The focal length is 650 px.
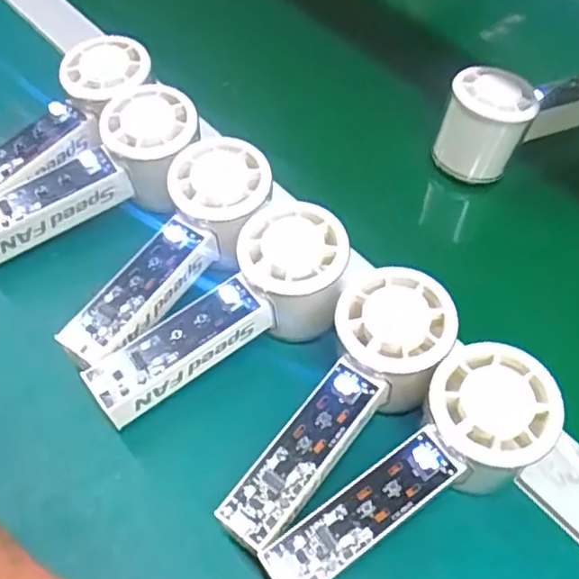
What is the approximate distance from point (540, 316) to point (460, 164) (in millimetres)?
195

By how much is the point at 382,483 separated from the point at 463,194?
0.913 ft

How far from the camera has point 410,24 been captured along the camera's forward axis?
3.454 feet

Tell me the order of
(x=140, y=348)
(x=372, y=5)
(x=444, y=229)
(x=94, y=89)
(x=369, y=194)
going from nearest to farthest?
(x=140, y=348)
(x=94, y=89)
(x=444, y=229)
(x=372, y=5)
(x=369, y=194)

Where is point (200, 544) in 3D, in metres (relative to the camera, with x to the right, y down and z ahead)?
(-0.041, 0.118, 0.296)

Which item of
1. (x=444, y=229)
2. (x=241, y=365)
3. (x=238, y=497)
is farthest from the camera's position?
(x=444, y=229)

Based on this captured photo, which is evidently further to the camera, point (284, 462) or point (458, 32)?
point (458, 32)

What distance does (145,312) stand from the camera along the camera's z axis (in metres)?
0.339

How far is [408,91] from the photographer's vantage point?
1.134 m

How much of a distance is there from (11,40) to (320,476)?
0.517 m

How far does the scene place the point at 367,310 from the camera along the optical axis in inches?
12.39

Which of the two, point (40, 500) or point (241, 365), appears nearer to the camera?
point (40, 500)

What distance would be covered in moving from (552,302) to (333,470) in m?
0.349

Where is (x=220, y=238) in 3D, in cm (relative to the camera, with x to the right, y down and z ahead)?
(-3.8, -2.8, 35.9)

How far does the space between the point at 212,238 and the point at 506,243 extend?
296mm

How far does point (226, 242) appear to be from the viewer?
0.363 meters

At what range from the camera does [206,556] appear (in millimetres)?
293

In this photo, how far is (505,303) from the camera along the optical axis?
0.573 metres

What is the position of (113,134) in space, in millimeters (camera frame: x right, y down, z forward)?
(-103, -90, 380)

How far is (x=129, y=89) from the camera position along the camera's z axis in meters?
0.398

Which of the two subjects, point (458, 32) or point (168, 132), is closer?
point (168, 132)

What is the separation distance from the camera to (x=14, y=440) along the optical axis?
0.324 meters

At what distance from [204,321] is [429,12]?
2.905ft
